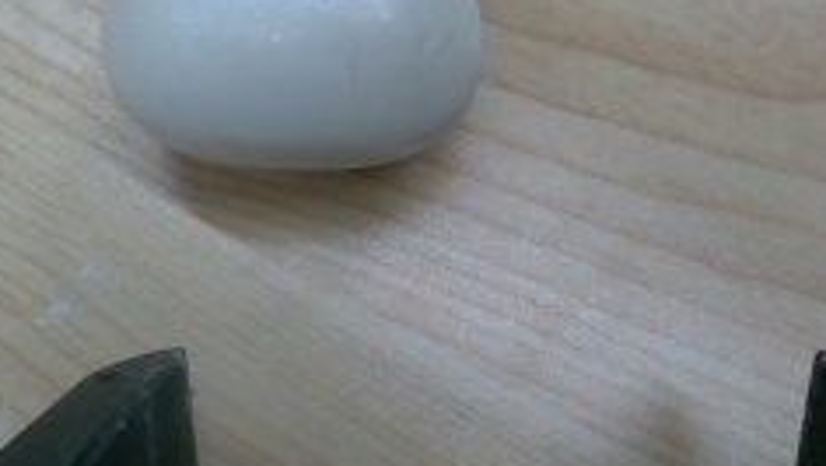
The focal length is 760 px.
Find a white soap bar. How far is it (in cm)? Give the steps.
Pixel: (295, 36)
Edges: (103, 49), (481, 49)
Apparent size = 481 - 103 = 378 px
True size ≈ 5.0 cm
Depth = focal length · true size / apparent size = 760 · 5.0 / 378 = 10.1 cm
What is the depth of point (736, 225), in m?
0.123
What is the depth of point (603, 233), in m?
0.121
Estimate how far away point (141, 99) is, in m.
0.099
